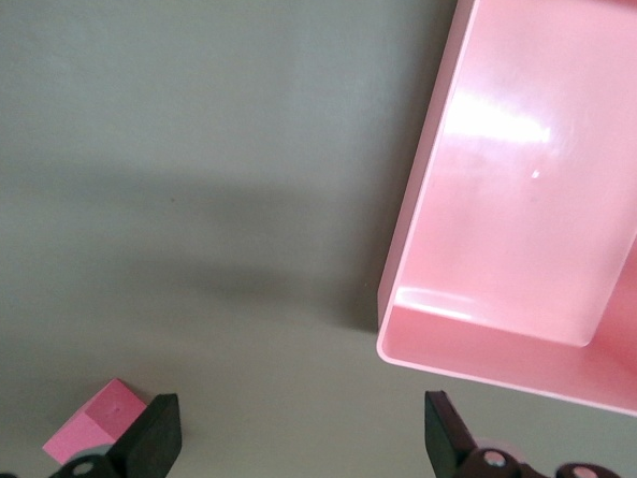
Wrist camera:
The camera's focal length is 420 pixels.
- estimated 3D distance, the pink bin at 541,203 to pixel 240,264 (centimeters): 29
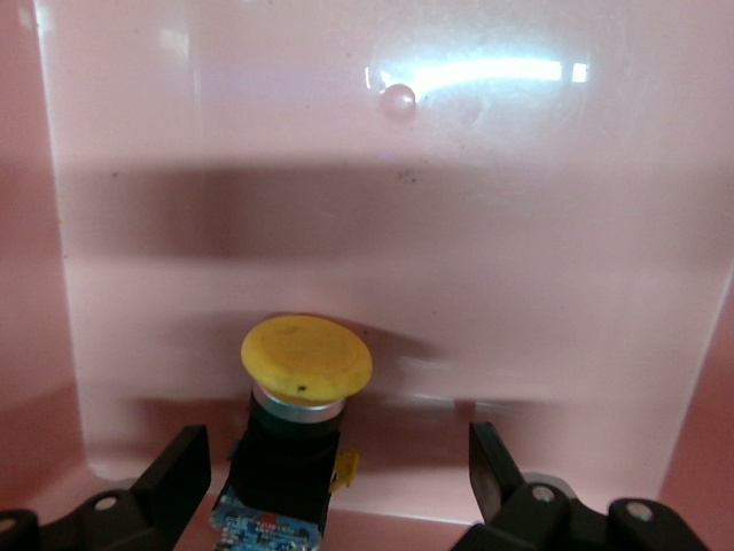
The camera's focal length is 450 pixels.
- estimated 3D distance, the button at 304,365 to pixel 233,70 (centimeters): 9
